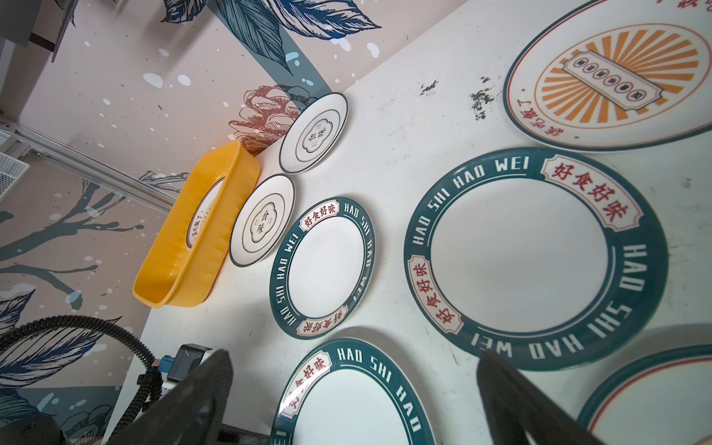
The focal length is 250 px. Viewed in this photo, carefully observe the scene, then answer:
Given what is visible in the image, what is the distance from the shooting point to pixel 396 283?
0.27 m

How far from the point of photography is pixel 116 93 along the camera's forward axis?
1.753 feet

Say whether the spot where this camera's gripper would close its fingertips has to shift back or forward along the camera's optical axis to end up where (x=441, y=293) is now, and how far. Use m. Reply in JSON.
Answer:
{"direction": "forward", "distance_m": 0.138}

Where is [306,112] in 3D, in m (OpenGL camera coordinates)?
(-0.105, 0.217, -0.544)

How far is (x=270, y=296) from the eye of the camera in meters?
0.35

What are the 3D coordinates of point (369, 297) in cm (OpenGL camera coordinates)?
(1.7, -8.4, -28.3)

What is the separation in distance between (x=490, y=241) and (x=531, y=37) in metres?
0.26

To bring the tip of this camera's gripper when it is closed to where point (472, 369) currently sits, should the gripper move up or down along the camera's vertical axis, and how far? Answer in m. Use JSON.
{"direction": "down", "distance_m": 0.063}

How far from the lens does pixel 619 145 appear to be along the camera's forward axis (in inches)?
7.64

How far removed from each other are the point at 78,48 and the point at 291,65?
393 millimetres

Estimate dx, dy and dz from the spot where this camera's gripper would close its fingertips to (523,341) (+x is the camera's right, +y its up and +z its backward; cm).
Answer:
(12.5, -3.4, -8.9)

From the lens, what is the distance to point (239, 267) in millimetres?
438

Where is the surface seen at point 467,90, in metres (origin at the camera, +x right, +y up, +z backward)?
(0.148, 0.158, -0.329)

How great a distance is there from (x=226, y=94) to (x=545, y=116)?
1.896 ft

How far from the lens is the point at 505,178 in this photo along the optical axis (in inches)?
9.55

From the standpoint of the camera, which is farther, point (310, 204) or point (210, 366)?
point (310, 204)

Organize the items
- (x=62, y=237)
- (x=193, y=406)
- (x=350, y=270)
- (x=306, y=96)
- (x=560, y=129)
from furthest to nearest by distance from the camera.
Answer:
(x=62, y=237), (x=306, y=96), (x=350, y=270), (x=560, y=129), (x=193, y=406)

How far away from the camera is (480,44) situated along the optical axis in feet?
1.15

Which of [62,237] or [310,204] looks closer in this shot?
[310,204]

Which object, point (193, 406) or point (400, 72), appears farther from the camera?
point (400, 72)

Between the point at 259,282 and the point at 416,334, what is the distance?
0.926ft

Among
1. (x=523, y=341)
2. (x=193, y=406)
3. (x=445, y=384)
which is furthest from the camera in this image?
(x=445, y=384)

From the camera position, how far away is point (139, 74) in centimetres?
50.6

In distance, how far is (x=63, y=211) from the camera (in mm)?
608

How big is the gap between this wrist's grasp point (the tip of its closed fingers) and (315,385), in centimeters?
21.5

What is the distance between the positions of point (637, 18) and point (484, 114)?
5.54 inches
